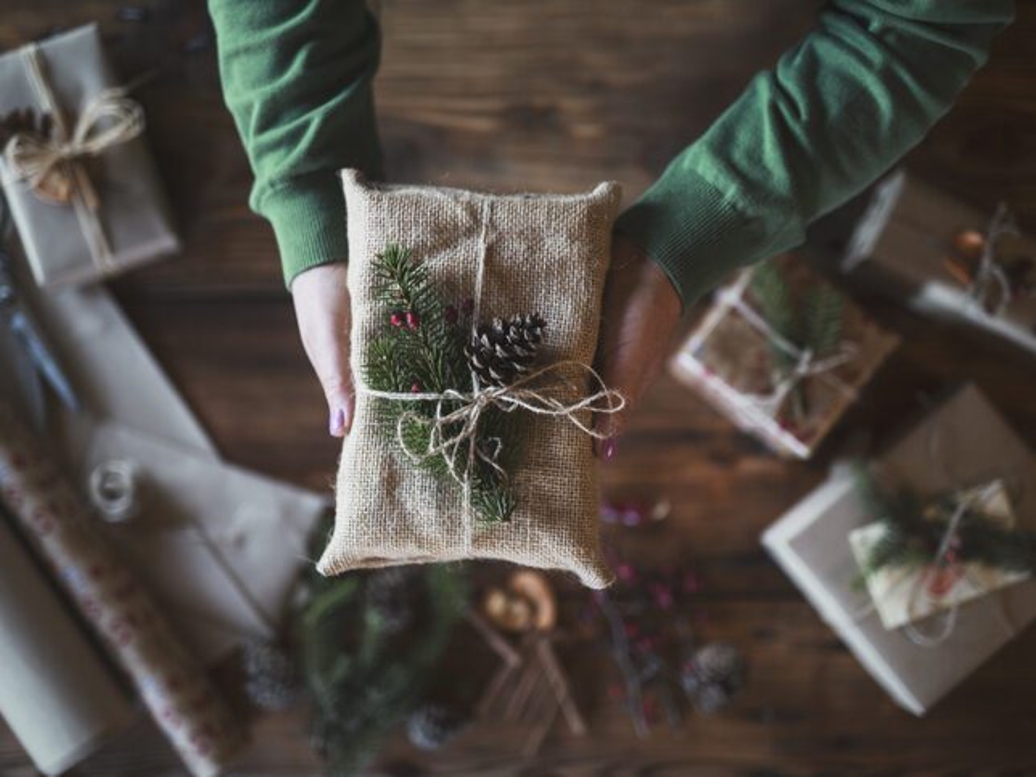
[INFO] the twine bow on parcel @ (502,398) distance from the evergreen sprig @ (431,370) (m): 0.051
[INFO] distance from camera to the twine string @ (797,354) (m): 1.182
[INFO] deeper object, the burlap wrapped gift @ (512,280) vs the brown paper gift box @ (750,365): brown paper gift box
